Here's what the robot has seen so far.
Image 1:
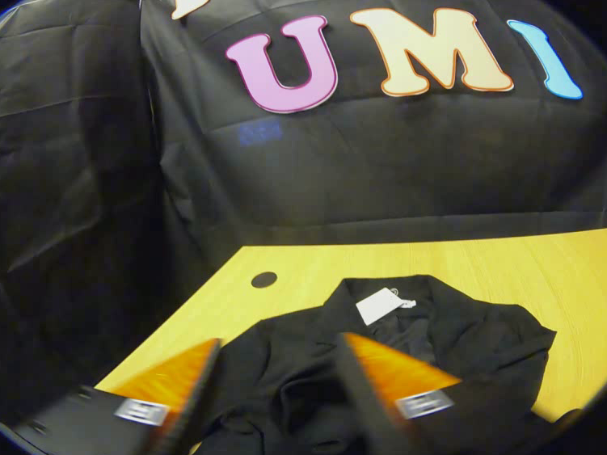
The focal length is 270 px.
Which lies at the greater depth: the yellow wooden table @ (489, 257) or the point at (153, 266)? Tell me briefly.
The farther one is the point at (153, 266).
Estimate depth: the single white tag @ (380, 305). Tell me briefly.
About 36 cm from the camera.
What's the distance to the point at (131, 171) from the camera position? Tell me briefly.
Looks like 72 cm.
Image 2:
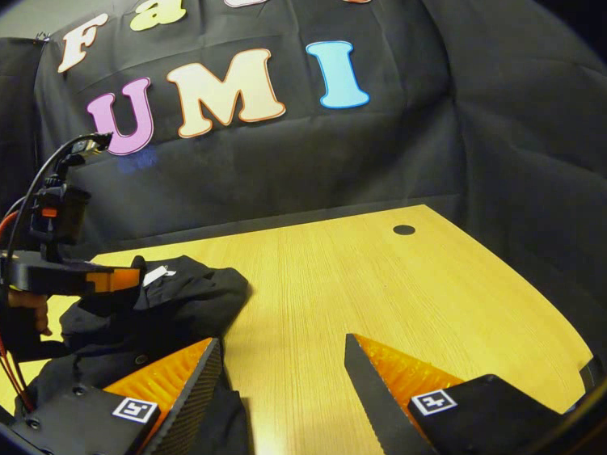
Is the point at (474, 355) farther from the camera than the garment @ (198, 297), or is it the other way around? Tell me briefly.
The garment @ (198, 297) is the farther one.
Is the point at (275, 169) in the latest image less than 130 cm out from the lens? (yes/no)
Yes
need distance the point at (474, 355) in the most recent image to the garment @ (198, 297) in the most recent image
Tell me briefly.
I get 44 cm.
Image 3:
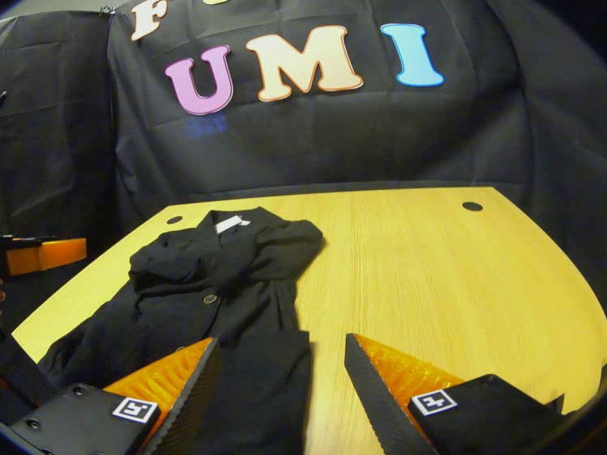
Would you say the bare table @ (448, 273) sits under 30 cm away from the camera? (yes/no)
No
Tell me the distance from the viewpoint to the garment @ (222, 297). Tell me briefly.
Maybe 37 cm.
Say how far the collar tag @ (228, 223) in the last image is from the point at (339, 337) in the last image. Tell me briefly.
The distance is about 45 cm.
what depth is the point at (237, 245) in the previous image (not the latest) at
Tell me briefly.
Around 65 cm.
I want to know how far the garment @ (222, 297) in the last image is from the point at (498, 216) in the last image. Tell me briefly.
Roughly 62 cm.
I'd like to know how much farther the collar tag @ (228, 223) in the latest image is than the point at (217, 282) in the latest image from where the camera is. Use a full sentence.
The collar tag @ (228, 223) in the latest image sits 26 cm further back.
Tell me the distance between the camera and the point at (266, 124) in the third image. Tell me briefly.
It's roughly 86 cm from the lens.
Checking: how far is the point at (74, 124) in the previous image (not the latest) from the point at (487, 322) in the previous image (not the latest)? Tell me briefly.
That's roughly 136 cm.
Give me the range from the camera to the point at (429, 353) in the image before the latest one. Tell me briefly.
About 27 cm.
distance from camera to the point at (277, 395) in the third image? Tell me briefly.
Its depth is about 21 cm.
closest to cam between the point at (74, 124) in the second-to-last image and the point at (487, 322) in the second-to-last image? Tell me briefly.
Should be the point at (487, 322) in the second-to-last image.
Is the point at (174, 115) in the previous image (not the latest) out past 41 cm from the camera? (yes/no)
Yes
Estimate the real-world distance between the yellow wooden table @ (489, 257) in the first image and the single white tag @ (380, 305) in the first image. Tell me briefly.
They're about 24 cm apart.
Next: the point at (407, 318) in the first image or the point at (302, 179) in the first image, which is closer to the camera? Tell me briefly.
the point at (407, 318) in the first image
